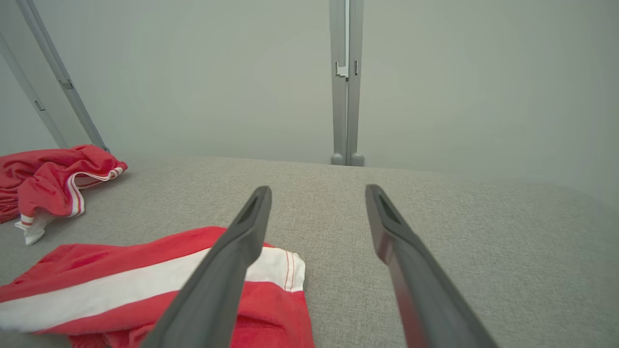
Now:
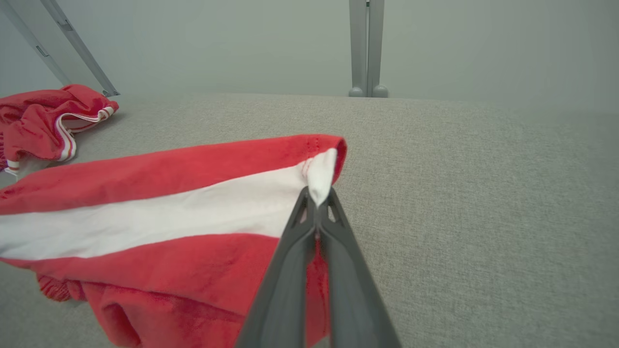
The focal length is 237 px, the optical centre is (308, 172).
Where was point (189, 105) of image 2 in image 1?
[195, 168]
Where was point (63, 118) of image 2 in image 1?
[75, 176]
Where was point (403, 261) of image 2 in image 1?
[394, 304]
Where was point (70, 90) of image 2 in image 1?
[83, 150]
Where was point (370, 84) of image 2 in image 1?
[349, 151]
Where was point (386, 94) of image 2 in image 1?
[362, 160]
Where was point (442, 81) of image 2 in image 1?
[408, 151]
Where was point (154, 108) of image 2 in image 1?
[161, 169]
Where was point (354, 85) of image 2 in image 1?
[335, 151]
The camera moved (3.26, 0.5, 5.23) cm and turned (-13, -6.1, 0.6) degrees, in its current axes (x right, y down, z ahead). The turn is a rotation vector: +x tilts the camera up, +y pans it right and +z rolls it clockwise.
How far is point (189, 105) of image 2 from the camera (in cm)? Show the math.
Match in image 1: (195, 168)
Lens distortion: small
With the camera's turn undone = (195, 168) rotated by (13, 6.1, -0.6) degrees = (222, 115)
Shift in x = 222 − 189 = 33 px
Pixels from centre = 222 − 308 = -86 px
Depth = (focal length × move right − pixels from centre × move ahead) ÷ shift = (237 × 3.26 − (-86) × 5.23) ÷ 33 = (772.62 − (-449.78)) ÷ 33 = 1222.4 ÷ 33 = 37.0 cm
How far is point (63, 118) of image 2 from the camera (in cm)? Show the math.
Match in image 1: (75, 176)
Lens distortion: too large to triangulate
Depth ≈ 31.9 cm
